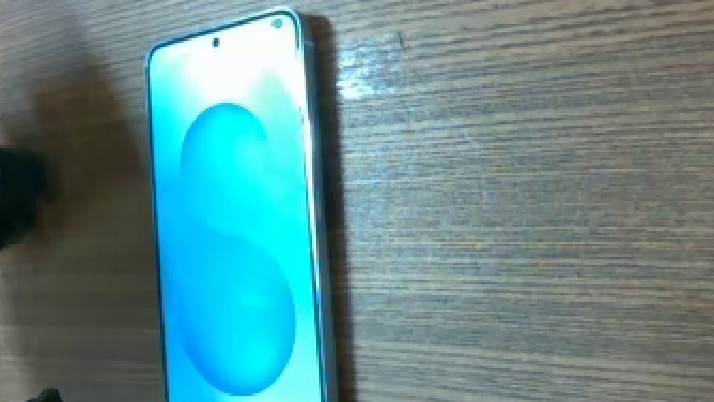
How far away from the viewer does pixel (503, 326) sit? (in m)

About 0.187 meters from the camera.

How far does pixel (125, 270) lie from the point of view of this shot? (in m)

Looks like 0.265 meters.

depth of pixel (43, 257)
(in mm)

It's 290 millimeters away.

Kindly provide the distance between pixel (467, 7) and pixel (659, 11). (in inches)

Roughly 2.1 inches.

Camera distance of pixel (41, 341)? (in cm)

I'd say 29.0 centimeters.

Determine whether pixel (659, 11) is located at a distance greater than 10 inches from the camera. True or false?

False.

